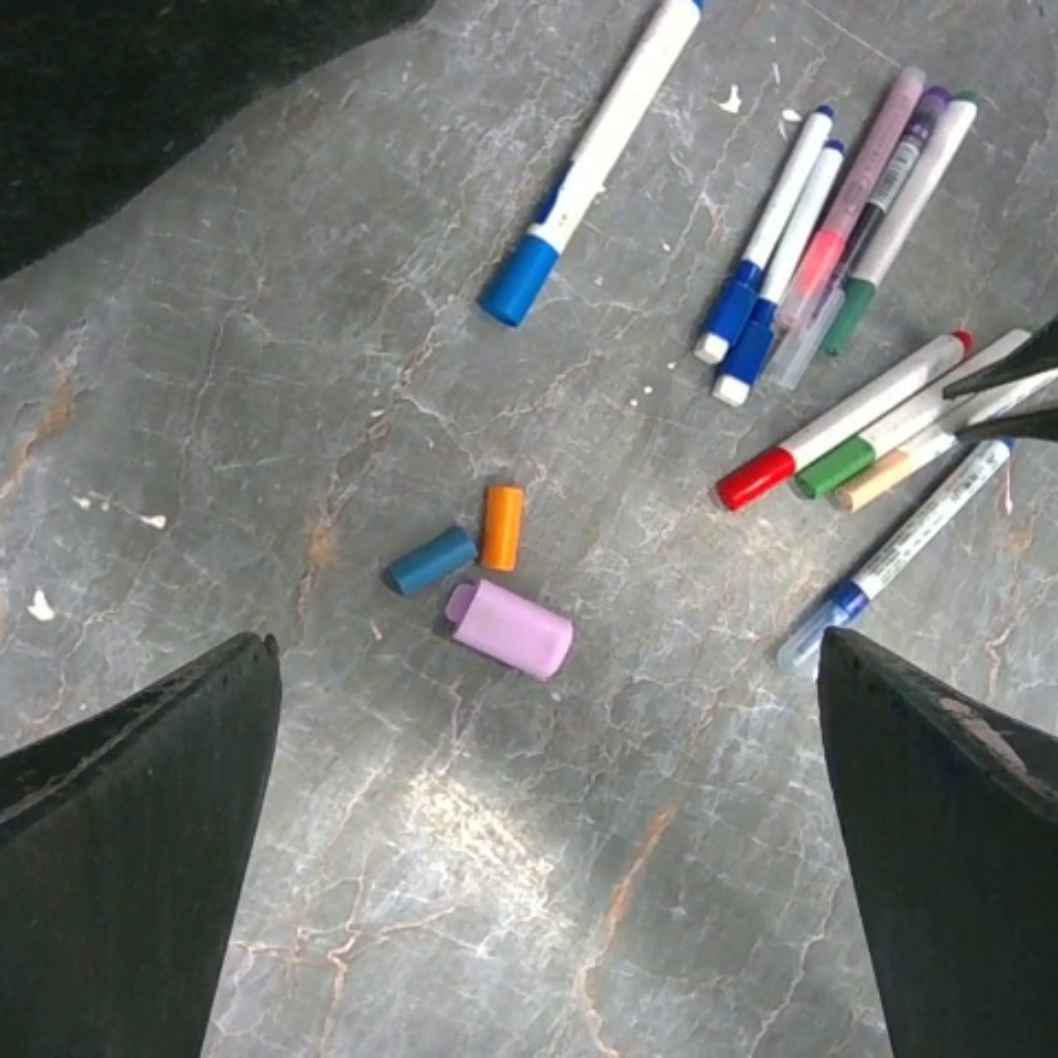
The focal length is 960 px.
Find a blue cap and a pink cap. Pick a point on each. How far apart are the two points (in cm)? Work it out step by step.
Blue cap: pixel (519, 281), depth: about 34.0 cm
Pink cap: pixel (519, 633), depth: about 34.0 cm
Difference in the image plane: about 12.6 cm
Depth difference = 34.0 - 34.0 = 0.0 cm
Straight-line distance = sqrt(difference in the image plane^2 + depth difference^2) = sqrt(12.6^2 + 0.0^2) = 12.6 cm
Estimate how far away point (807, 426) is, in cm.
37.5
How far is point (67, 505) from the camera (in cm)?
32.5
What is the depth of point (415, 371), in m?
0.348
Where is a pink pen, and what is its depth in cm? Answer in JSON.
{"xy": [895, 111], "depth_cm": 37.3}
